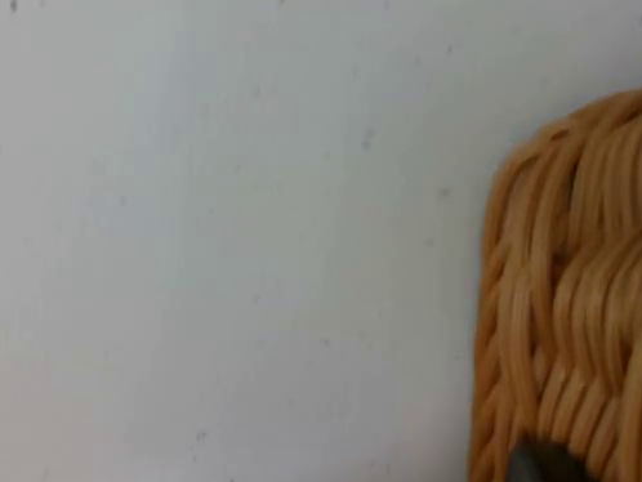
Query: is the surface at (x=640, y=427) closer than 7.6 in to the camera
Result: yes
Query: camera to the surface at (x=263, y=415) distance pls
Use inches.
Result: Close to 4.8 in.
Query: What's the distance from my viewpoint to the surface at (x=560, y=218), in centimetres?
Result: Around 12.3 cm.
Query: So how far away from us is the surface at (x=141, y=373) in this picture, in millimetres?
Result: About 112 mm.
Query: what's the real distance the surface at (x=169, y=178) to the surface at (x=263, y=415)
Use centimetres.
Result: 4.0 cm
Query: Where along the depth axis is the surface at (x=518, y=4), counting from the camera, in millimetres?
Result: I'd say 133 mm.
